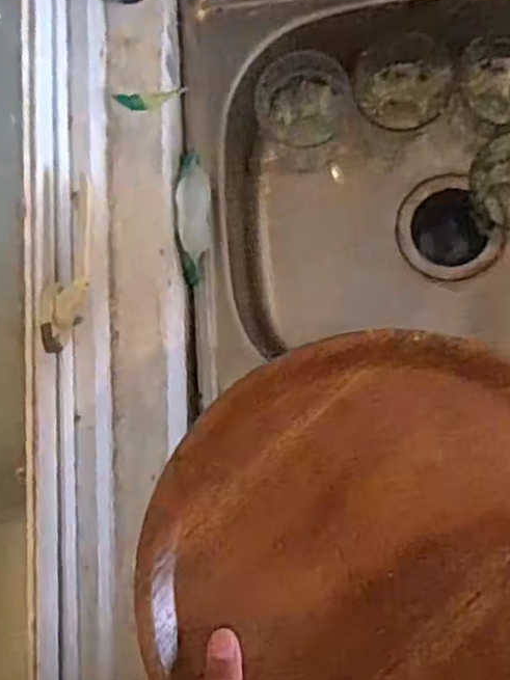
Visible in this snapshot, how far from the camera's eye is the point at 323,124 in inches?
30.50

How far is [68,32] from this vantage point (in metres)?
0.592

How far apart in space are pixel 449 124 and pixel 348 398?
426 mm

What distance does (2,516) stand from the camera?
510 millimetres

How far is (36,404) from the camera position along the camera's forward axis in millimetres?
546

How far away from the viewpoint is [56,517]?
0.560 m

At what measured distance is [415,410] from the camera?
44.4cm

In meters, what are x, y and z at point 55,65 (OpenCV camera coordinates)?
(-0.153, -0.210, 0.578)

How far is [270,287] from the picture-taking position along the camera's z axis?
77.2 cm

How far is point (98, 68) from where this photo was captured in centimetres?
61.5

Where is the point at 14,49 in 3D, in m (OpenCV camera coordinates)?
(-0.172, -0.207, 0.539)

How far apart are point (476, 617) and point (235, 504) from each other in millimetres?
157

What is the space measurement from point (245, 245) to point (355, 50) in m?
0.214

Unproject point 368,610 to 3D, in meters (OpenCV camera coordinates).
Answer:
(0.068, 0.164, 0.444)

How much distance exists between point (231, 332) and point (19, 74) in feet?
0.865

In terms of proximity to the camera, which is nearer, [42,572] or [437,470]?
[437,470]

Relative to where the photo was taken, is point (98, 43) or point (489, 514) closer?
point (489, 514)

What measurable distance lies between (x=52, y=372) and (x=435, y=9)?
0.480 metres

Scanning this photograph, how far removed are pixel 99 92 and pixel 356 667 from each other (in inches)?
18.63

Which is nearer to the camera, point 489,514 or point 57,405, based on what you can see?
point 489,514

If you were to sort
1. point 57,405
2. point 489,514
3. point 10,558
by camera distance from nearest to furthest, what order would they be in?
point 489,514 < point 10,558 < point 57,405

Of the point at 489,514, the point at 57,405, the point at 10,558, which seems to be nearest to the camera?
the point at 489,514

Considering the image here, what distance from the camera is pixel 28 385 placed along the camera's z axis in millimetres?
540
